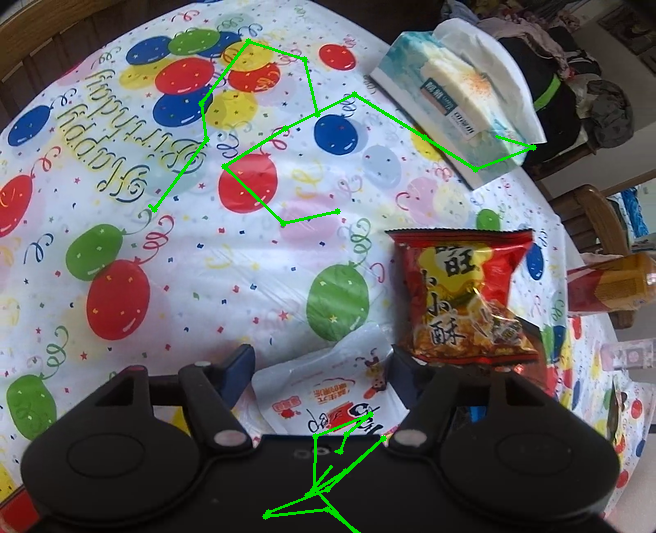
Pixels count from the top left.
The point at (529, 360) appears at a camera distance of 157mm.
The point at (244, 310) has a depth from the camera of 181mm.
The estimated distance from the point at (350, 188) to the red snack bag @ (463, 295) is 115mm.
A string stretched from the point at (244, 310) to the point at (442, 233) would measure 136mm.
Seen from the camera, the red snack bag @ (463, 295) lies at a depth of 166mm.
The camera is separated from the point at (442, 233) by 190mm.
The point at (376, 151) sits 242mm from the camera.
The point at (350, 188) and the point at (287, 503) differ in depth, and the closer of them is the point at (287, 503).
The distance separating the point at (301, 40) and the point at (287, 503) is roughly 345mm.
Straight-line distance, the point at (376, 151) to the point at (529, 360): 201mm.
